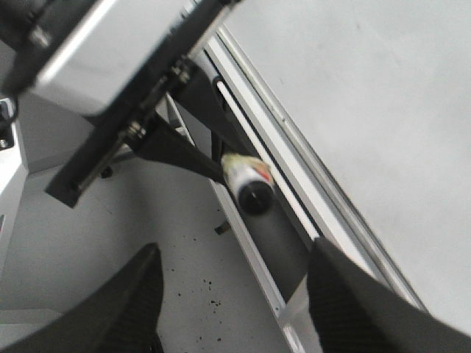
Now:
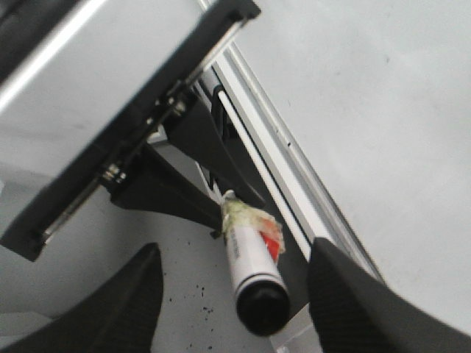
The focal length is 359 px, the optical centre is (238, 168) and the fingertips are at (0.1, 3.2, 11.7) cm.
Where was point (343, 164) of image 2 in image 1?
[330, 129]
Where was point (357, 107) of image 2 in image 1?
[338, 75]
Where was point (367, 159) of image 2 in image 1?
[349, 121]
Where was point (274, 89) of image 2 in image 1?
[268, 70]
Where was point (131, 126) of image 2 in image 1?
[148, 87]
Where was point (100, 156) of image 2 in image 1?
[128, 108]
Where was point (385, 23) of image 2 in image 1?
out of view
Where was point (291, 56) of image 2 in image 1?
[281, 38]
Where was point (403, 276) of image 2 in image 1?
[385, 222]
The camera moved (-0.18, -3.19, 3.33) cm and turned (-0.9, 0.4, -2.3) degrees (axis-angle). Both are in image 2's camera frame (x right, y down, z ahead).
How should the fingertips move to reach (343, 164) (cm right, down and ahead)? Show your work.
Same point in image 1: (330, 129)
Lens distortion: small
Corrected for the turn = (330, 129) rotated by (0.9, -0.4, 2.3) degrees = (329, 127)
Parallax in y = 127 − 164 = -37 px
Pixels from centre = 127 − 168 = -41 px
Depth = (focal length × move down − pixels from centre × move ahead) / parallax = (359 × (-3.19) − (-41) × 3.33) / (-37) = (-1145.21 − (-136.53)) / (-37) = -1008.68 / (-37) = 27.3 cm
Right of the camera = (x − centre x) × depth / focal length = (343 − 238) × 27.3 / 359 = 8.0 cm
Down from the camera = (y − centre y) × depth / focal length = (164 − 168) × 27.3 / 359 = -0.3 cm
Offset = (right, down, depth) − fingertips = (8.0, -0.3, 27.3) − (0.1, 3.2, 11.7) = (7.9, -3.5, 15.6) cm
If I closed now, would that point be between the fingertips? no
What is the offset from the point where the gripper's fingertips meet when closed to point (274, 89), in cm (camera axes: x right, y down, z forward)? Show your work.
Same point in image 1: (268, 70)
Lens distortion: small
Corrected for the turn = (268, 70) rotated by (0.9, -0.4, 2.3) degrees = (270, 65)
Parallax in y = 65 − 89 = -24 px
Pixels from centre = 65 − 168 = -103 px
Depth = (focal length × move down − pixels from centre × move ahead) / parallax = (359 × (-3.19) − (-103) × 3.33) / (-24) = (-1145.21 − (-342.99)) / (-24) = -802.22 / (-24) = 33.4 cm
Right of the camera = (x − centre x) × depth / focal length = (274 − 238) × 33.4 / 359 = 3.3 cm
Down from the camera = (y − centre y) × depth / focal length = (89 − 168) × 33.4 / 359 = -7.3 cm
Offset = (right, down, depth) − fingertips = (3.3, -7.3, 33.4) − (0.1, 3.2, 11.7) = (3.2, -10.5, 21.7) cm
If I closed now, would that point be between the fingertips? no
